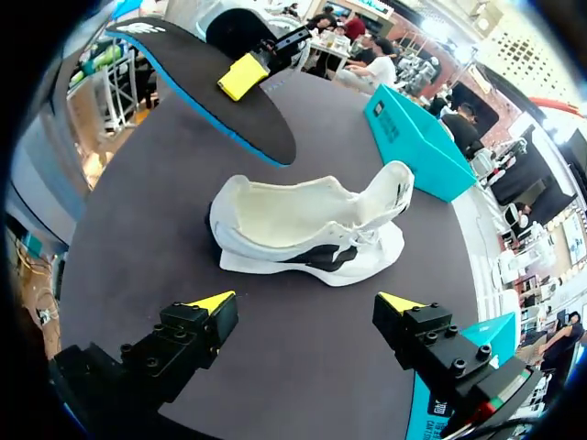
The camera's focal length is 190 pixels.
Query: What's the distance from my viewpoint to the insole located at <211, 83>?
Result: 9.0 cm.
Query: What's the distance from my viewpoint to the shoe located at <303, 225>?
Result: 24.4 cm.
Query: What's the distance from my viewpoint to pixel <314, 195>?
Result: 22.0 cm.
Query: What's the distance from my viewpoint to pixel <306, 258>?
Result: 21.0 cm.
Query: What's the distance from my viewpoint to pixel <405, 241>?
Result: 36.7 cm.
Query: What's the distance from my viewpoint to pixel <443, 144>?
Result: 55.3 cm.
